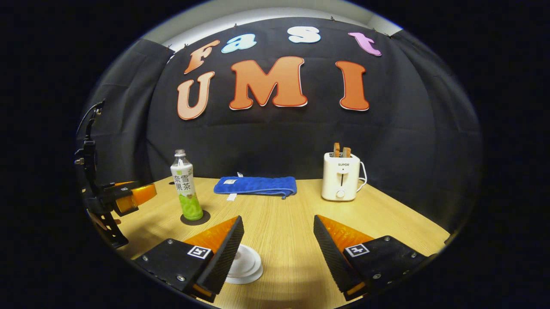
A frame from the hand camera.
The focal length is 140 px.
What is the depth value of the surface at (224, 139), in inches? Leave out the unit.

25.1

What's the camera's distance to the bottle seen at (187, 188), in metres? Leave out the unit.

0.272

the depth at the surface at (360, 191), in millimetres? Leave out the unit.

445

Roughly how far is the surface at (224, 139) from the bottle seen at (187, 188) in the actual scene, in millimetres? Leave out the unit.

410

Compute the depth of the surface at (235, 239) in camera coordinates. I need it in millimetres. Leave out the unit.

103

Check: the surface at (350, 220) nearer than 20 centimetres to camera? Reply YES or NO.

NO

